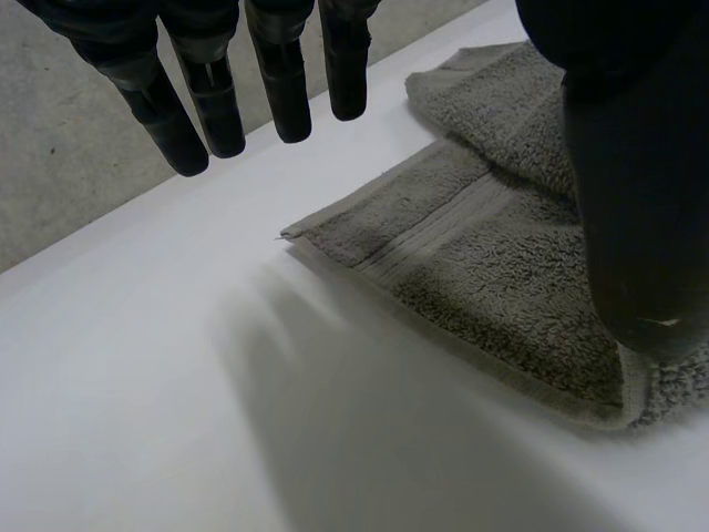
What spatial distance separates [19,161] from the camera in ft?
1.784

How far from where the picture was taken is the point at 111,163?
593 mm

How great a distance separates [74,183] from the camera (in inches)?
22.79

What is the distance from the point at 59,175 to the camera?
1.864ft

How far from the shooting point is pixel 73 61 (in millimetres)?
539

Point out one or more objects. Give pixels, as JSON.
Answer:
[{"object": "towel", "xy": [478, 255]}]

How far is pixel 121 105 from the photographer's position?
1.895ft

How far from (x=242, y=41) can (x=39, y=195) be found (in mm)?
347

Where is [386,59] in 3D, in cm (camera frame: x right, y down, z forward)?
(5.1, -35.2, 72.4)

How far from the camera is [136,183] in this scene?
615 mm

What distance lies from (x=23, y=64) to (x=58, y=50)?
0.138 feet

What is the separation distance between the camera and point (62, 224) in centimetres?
58.6

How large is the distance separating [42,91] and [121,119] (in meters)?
0.088

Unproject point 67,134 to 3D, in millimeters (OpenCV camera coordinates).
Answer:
(-374, -175, 559)

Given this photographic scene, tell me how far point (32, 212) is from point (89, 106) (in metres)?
0.157
